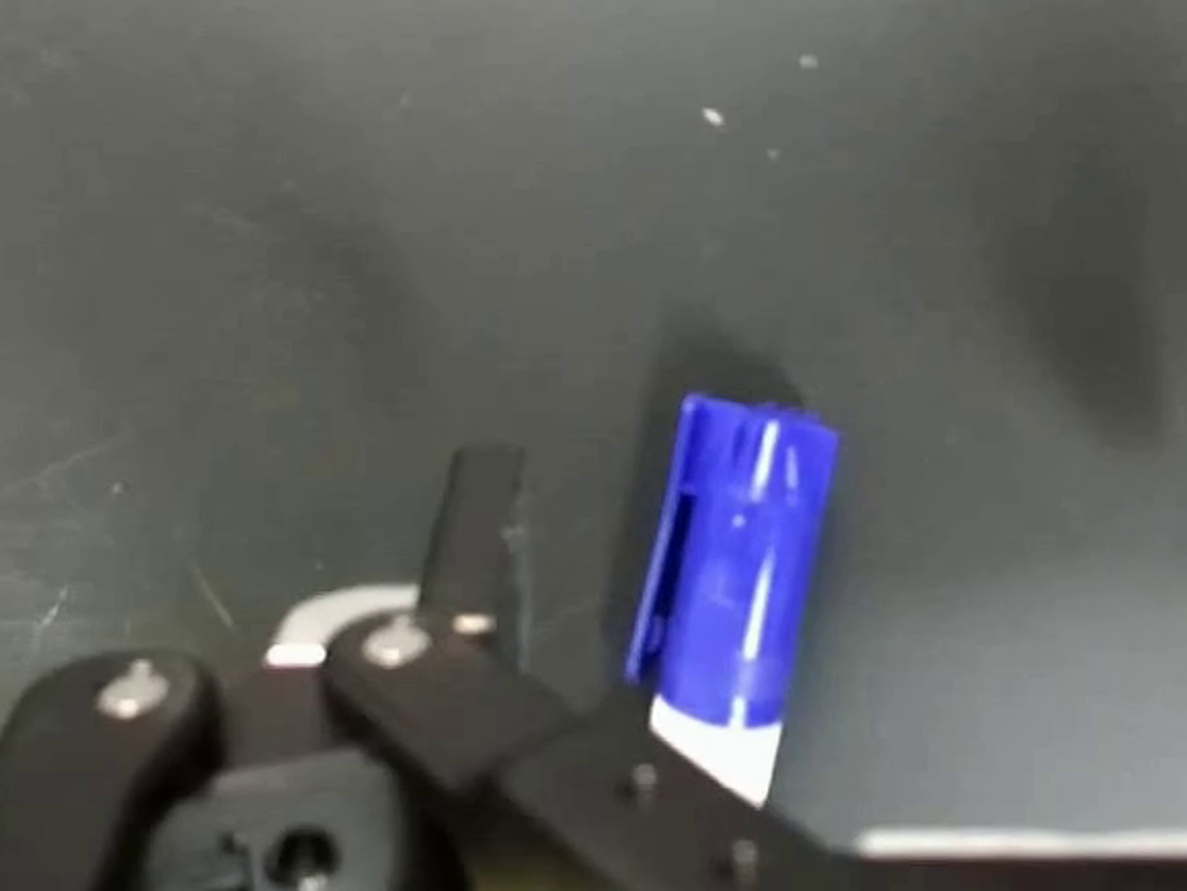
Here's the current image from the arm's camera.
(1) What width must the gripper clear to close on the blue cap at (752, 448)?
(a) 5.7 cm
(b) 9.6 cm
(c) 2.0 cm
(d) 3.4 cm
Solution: (c)
